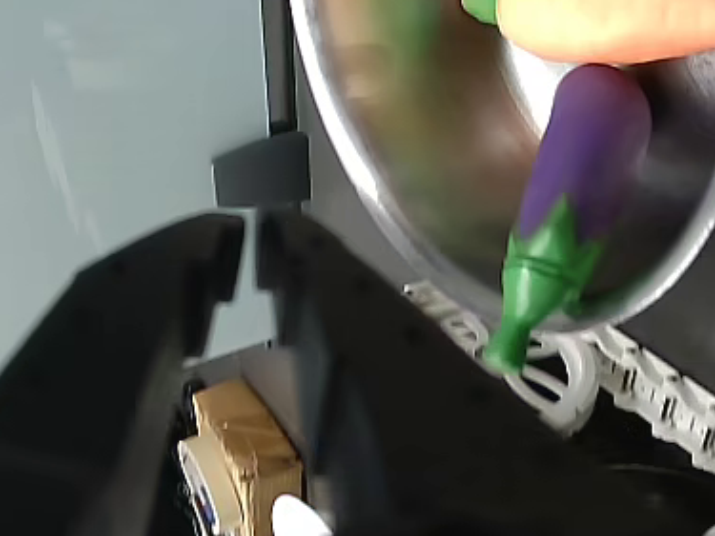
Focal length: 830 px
i need the depth for the pan located at (367,56)
Report lengths in mm. Return JSON. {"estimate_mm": 338}
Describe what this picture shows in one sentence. Past a dark gripper, a shiny metal bowl or pan holds a toy eggplant and an orange toy vegetable, with a white plastic chain-like strip beside it and a brown box and a roll of tape at the lower left.
Looking at this photo, what's the depth of the spot at (710,388)? Report lengths in mm. Return JSON. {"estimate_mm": 318}
Give me the range from the camera to the spot at (220,75). Report lengths in mm. Return JSON. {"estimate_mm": 562}
What's the depth to the spot at (439,69)? Report lengths in mm. Return JSON. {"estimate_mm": 346}
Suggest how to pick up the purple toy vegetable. Grip it by its green stem end, which sticks out over the rim.
